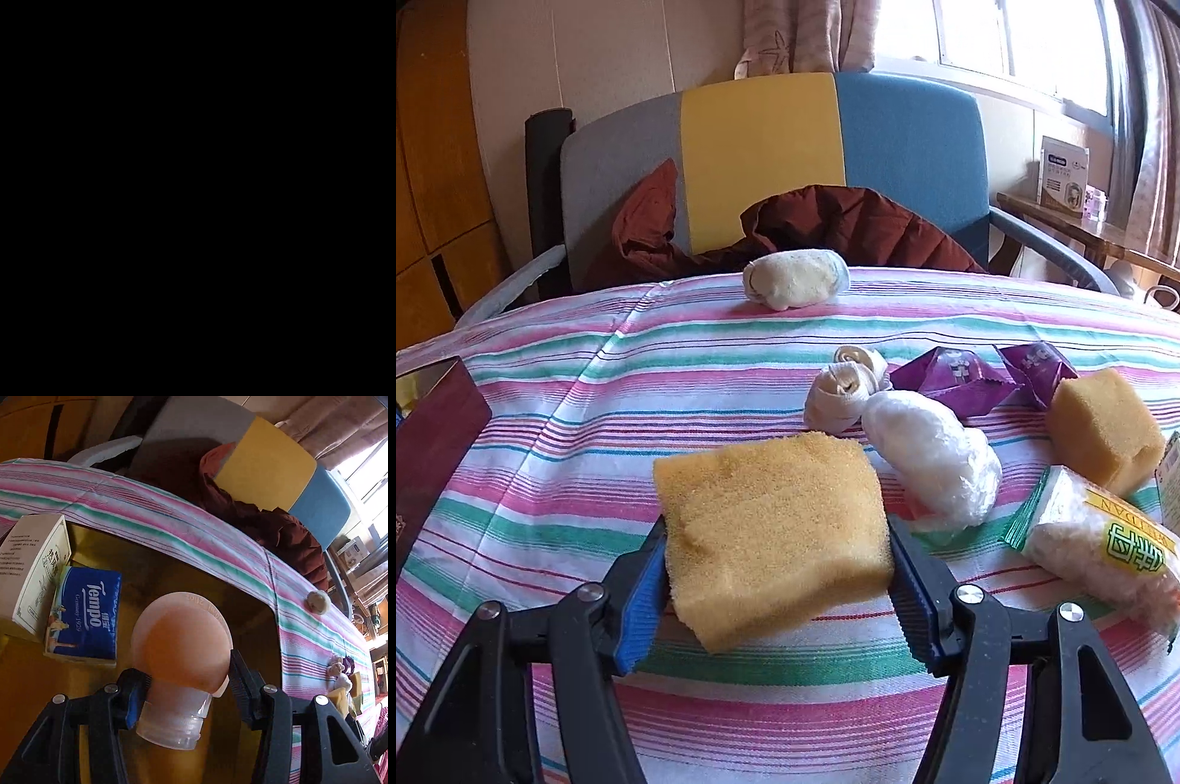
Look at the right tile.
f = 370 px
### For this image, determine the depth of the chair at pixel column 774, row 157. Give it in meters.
0.741 m.

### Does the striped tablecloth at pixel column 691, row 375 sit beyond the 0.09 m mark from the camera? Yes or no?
Yes.

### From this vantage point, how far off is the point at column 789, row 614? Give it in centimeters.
8.5 cm.

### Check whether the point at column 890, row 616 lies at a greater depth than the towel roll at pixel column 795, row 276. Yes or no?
No.

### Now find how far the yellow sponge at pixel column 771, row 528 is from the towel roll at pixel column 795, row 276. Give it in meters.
0.213 m.

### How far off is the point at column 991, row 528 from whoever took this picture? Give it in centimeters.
13.2 cm.

